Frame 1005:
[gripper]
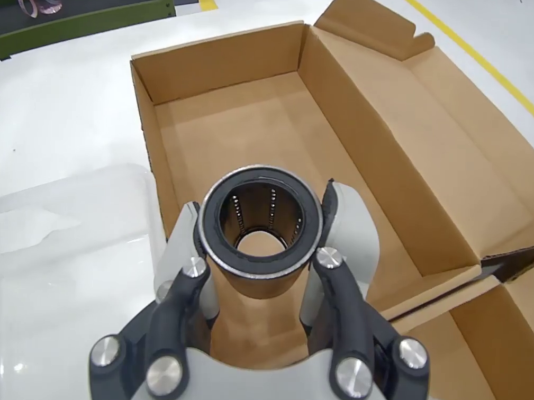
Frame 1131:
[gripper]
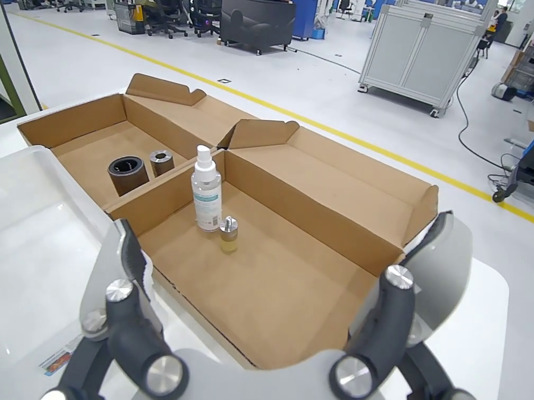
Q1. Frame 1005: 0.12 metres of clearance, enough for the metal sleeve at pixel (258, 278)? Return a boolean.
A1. true

